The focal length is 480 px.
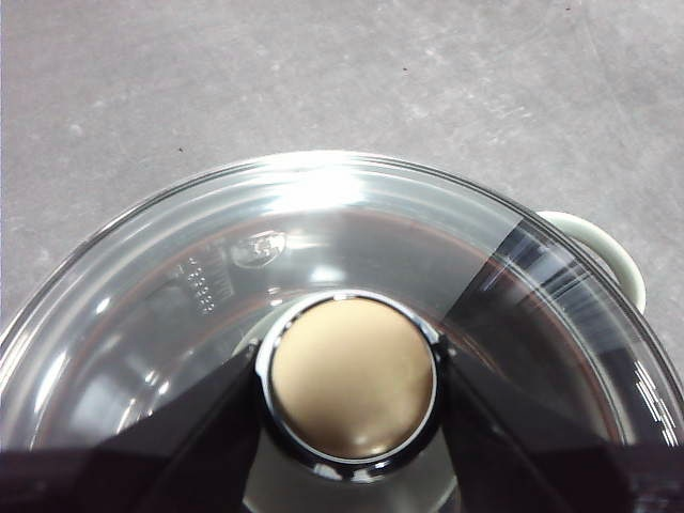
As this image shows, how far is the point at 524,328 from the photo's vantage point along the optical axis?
0.213m

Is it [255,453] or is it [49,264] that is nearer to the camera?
[255,453]

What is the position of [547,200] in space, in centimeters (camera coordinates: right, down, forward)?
(15.9, -4.6, 39.3)

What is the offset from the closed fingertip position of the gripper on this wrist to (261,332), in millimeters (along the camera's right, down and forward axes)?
(-26, -4, 11)

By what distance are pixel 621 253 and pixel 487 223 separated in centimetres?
6.6

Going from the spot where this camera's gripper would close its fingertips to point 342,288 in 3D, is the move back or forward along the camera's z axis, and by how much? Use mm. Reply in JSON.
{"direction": "forward", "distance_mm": 94}

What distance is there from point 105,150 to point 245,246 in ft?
0.813

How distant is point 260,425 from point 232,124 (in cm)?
35.0

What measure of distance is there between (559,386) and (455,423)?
115mm

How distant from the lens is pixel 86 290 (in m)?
0.190

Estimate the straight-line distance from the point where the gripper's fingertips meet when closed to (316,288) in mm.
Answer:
96

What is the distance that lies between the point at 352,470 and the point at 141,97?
1.379 feet

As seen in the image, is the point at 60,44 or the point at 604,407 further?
the point at 60,44

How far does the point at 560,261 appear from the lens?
207 millimetres

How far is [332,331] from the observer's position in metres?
0.111

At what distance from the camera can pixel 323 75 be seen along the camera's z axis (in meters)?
0.457

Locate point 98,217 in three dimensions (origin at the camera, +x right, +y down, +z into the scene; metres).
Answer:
(-0.186, -0.030, 0.362)

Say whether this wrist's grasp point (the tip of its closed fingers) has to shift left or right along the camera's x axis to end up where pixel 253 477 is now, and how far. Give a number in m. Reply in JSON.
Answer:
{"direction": "left", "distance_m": 0.022}

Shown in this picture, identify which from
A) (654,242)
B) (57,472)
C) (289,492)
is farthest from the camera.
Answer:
(654,242)

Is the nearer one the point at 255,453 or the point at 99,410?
the point at 255,453

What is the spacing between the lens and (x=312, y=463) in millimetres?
99

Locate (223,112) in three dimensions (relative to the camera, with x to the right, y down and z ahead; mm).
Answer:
(-110, -126, 424)

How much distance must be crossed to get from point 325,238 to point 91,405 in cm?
11.6

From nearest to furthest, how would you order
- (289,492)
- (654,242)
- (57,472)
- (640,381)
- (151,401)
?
(57,472) → (289,492) → (640,381) → (151,401) → (654,242)

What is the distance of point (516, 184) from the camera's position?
400 mm

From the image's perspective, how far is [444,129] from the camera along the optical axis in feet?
1.407

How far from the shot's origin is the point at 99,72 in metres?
0.444
